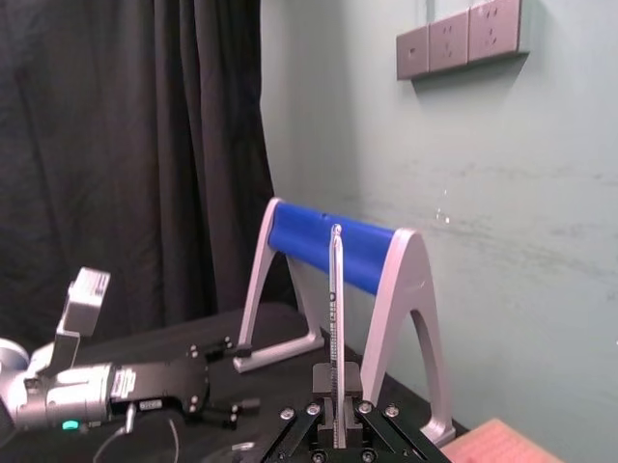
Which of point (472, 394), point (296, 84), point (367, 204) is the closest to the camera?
point (472, 394)

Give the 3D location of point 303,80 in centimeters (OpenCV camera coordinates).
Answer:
(-2.8, -48.0, 115.6)

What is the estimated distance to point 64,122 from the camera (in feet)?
3.520

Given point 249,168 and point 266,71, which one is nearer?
point 249,168

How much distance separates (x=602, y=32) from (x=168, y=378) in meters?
0.700

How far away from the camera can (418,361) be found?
0.936 m

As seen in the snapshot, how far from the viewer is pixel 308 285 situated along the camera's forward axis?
66.6 cm

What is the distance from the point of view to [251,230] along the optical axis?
1.089 metres

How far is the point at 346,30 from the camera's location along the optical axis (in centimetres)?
95.4

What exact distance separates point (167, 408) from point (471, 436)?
0.320 meters

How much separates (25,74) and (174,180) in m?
0.498

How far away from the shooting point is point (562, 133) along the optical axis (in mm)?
571

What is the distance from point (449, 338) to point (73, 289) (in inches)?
29.05

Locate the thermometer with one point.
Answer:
(334,317)

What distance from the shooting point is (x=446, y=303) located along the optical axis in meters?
0.817

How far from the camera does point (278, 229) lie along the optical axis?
57.4 centimetres

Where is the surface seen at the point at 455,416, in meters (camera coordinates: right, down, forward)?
(0.320, 0.402, 0.847)
